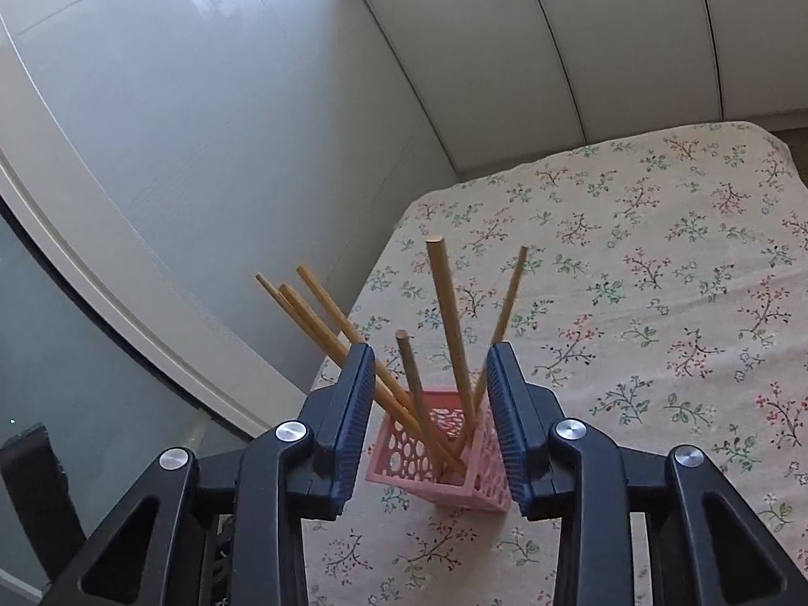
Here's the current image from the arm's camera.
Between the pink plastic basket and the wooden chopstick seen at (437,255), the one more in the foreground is the wooden chopstick.
